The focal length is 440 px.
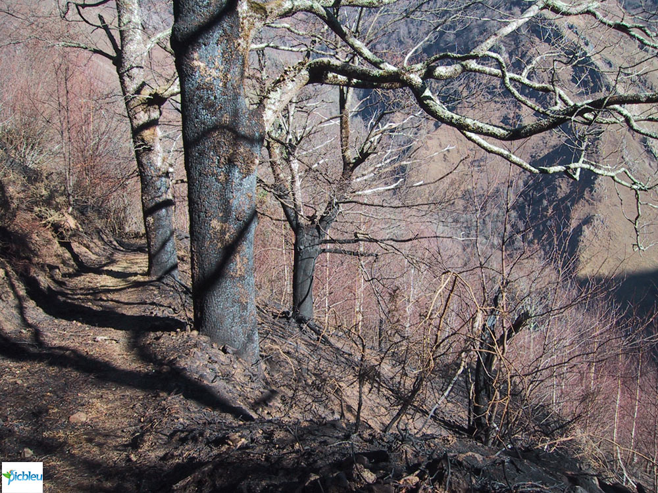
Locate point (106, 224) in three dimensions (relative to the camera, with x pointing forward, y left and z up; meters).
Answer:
(11.93, 6.00, 0.60)

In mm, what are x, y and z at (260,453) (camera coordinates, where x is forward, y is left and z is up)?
(2434, 375, -1144)

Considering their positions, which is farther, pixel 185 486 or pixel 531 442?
pixel 531 442

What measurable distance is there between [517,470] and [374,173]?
17.2ft

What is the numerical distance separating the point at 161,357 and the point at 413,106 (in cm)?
573

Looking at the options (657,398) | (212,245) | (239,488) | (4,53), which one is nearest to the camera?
(239,488)

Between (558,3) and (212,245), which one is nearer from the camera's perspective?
(212,245)

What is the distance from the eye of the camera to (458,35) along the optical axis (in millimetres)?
14539

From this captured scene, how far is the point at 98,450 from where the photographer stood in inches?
103

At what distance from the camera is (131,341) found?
4.38m

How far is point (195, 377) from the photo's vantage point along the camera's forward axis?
3.68 metres

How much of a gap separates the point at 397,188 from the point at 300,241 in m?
2.22

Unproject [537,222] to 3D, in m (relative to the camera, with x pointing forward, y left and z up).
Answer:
(4.93, -2.32, 0.27)

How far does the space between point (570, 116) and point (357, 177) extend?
164 inches

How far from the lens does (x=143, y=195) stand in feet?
21.2

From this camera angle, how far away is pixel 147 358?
400cm

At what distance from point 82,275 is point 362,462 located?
6198mm

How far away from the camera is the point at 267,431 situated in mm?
2814

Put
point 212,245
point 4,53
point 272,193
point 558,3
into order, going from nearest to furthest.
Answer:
point 212,245
point 558,3
point 272,193
point 4,53

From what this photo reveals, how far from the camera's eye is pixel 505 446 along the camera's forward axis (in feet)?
9.23

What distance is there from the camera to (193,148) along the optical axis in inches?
145

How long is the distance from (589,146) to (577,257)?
3319 mm

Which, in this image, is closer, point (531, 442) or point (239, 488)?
point (239, 488)
